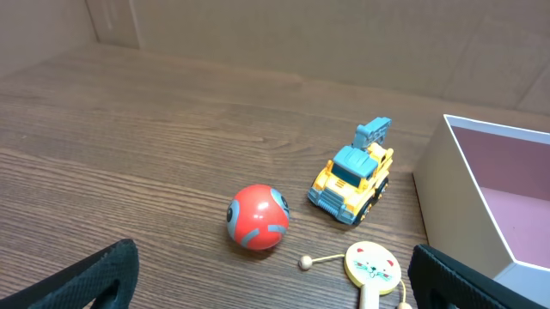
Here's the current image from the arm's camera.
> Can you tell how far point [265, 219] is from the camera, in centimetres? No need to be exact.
24
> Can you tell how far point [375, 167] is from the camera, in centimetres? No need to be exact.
28
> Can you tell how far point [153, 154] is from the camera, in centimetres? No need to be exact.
36
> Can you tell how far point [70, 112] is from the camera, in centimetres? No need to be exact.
42
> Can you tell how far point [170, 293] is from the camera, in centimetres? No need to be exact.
23
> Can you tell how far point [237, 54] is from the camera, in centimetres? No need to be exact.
60
